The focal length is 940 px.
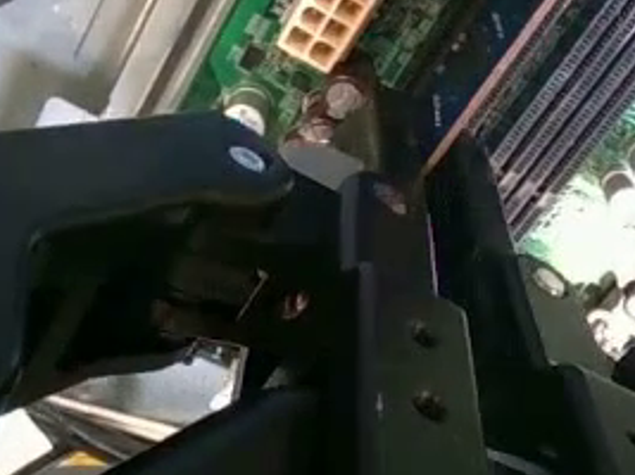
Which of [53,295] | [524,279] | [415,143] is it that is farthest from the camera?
[415,143]

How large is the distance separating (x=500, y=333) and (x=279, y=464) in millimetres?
42

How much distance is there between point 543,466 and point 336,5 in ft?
0.273

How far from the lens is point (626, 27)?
0.153 meters

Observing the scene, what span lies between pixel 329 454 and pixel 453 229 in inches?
2.36

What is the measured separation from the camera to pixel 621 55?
0.512 feet

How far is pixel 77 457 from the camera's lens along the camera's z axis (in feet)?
0.720

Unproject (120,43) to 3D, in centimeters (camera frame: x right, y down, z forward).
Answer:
(-3.7, -3.7, 18.0)

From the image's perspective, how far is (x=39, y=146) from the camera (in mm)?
94

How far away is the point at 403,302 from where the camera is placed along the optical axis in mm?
97

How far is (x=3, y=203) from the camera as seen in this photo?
0.277 ft

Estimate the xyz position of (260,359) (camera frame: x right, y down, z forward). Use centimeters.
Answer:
(-0.6, 1.4, 11.2)

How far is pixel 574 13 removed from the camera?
0.499ft

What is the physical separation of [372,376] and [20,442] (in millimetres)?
124

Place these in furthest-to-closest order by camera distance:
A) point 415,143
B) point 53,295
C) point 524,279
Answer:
point 415,143 → point 524,279 → point 53,295

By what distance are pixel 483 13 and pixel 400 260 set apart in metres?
0.053

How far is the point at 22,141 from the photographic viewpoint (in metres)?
0.094

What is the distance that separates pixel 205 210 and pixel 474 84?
2.06 inches

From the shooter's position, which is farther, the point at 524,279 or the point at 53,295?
the point at 524,279

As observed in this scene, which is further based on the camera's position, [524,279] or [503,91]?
[503,91]

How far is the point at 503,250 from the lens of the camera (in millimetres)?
128

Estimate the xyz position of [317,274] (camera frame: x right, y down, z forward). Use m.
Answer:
(0.000, 0.004, 0.111)
